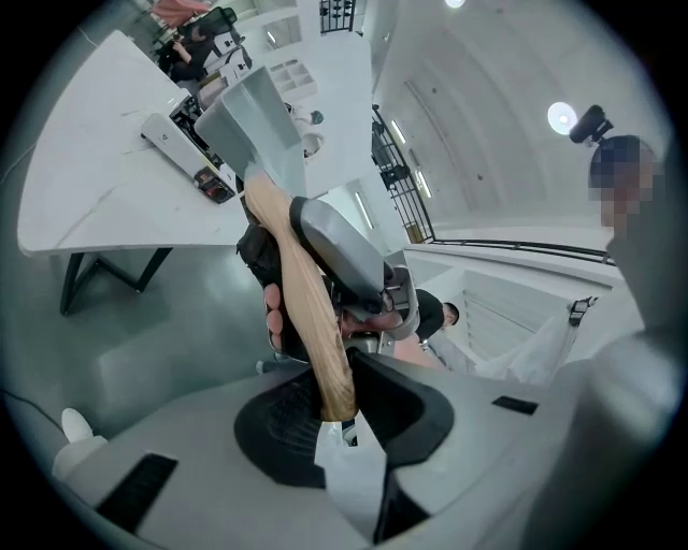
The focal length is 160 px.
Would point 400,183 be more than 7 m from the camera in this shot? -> no
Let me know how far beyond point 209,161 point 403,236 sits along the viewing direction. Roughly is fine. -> around 4.0 m
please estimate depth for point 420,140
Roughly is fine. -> around 4.2 m
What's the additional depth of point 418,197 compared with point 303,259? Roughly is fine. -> around 4.1 m
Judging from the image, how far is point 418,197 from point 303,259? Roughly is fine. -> around 5.1 m
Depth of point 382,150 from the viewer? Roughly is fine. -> around 3.9 m
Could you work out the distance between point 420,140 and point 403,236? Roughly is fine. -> around 3.5 m
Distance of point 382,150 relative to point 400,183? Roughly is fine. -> around 1.1 m
